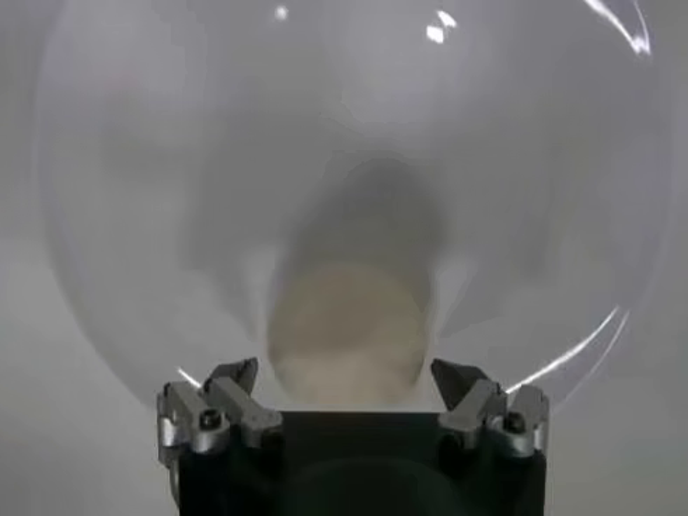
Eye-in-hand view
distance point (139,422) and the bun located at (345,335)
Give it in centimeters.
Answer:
The direct distance between point (139,422) and the bun located at (345,335) works out to 12.7 cm.
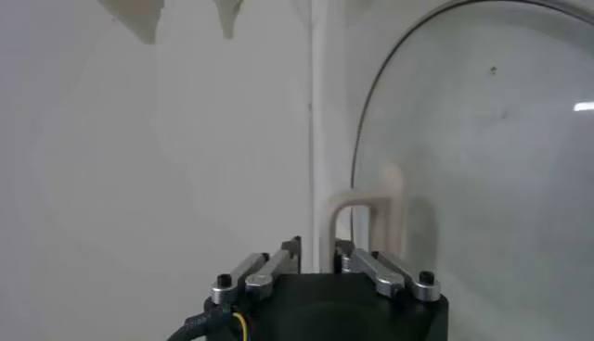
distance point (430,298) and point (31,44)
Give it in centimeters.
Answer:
The direct distance between point (430,298) and point (31,44) works out to 60.5 cm.
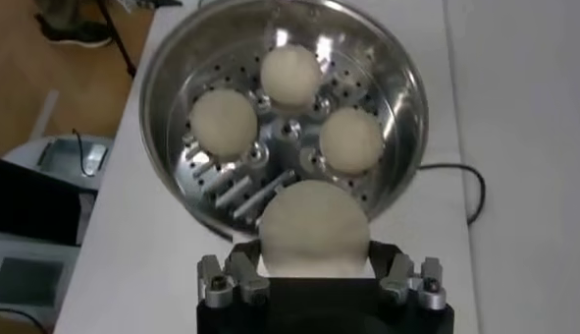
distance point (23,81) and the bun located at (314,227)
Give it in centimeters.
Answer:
The direct distance between point (23,81) and the bun located at (314,227) works out to 174.3 cm.
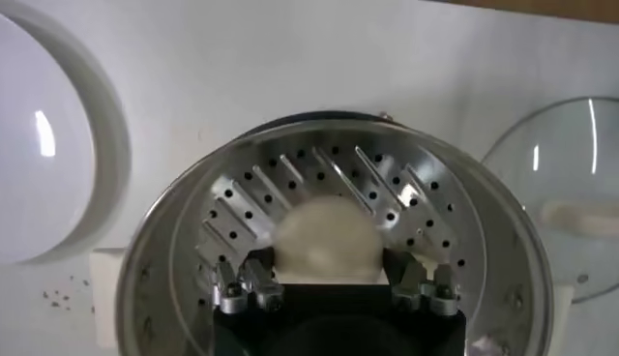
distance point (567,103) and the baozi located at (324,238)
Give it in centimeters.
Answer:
The direct distance between point (567,103) and the baozi located at (324,238) works out to 38.0 cm.
